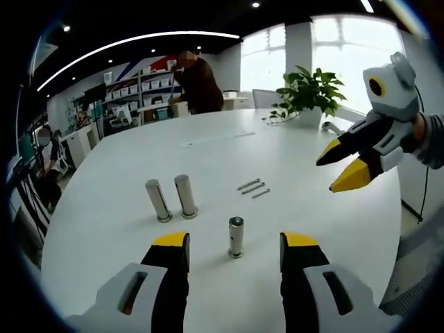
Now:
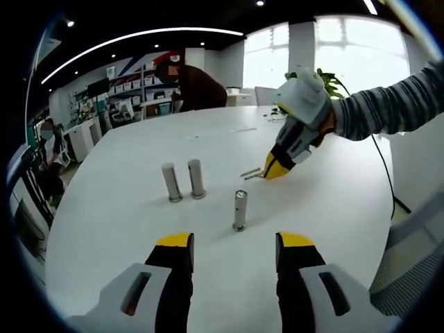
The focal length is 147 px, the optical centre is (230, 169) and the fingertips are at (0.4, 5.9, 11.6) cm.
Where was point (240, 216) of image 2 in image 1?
[236, 243]
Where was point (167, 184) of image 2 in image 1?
[153, 203]
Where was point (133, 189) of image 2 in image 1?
[121, 205]
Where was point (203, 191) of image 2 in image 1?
[195, 210]
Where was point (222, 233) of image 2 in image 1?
[217, 259]
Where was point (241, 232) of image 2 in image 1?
[238, 259]
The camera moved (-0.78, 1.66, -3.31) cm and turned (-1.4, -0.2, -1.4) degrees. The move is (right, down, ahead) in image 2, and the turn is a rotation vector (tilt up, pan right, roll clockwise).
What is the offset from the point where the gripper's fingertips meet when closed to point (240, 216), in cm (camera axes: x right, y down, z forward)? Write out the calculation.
In image 1: (236, 243)
Lens distortion: too large to triangulate
Depth by eye ~ 17.4 cm
Right of the camera = (x - centre x) * depth / focal length = (240 - 230) * 17.4 / 147 = 1.2 cm
Down from the camera = (y - centre y) * depth / focal length = (216 - 169) * 17.4 / 147 = 5.6 cm
Offset = (right, down, depth) - fingertips = (1.2, 5.6, 17.4) - (0.4, 5.9, 11.6) = (0.8, -0.3, 5.8) cm
Is that point where the fingertips would close? no
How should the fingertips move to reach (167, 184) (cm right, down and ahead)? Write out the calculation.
In image 1: (153, 203)
Lens distortion: too large to triangulate
Depth by eye ~ 21.5 cm
Right of the camera ~ -9.9 cm
Down from the camera ~ 2.2 cm
Offset = (right, down, depth) - fingertips = (-9.9, 2.2, 21.5) - (0.4, 5.9, 11.6) = (-10.3, -3.7, 9.9) cm
Is that point where the fingertips would close? no
